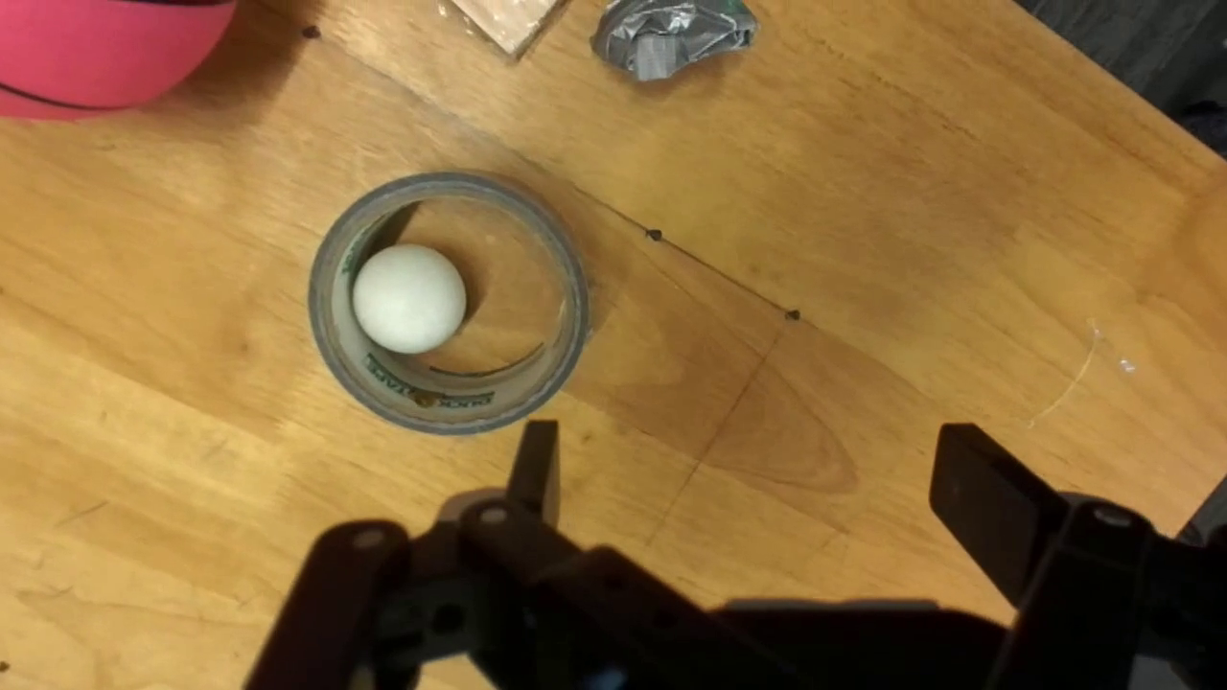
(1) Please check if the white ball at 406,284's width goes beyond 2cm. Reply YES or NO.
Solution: YES
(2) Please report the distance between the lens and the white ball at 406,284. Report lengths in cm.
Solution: 24.8cm
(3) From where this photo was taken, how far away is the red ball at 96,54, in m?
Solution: 0.177m
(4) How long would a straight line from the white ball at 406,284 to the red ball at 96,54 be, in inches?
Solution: 4.1in
